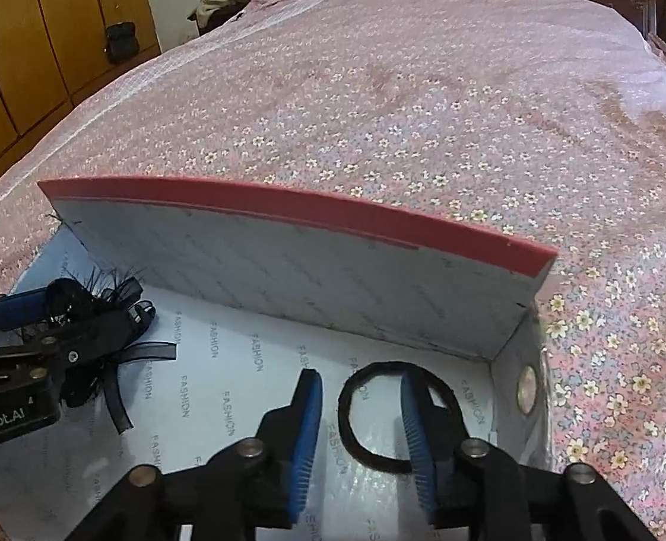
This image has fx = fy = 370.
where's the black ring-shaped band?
in the box with the red rim

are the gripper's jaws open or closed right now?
the gripper is open, with a clear gap between its two fingers.

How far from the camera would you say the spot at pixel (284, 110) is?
351 mm

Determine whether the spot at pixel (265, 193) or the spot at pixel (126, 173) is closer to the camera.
the spot at pixel (265, 193)

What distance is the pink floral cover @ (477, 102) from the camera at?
326 mm

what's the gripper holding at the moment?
nothing, it looks empty

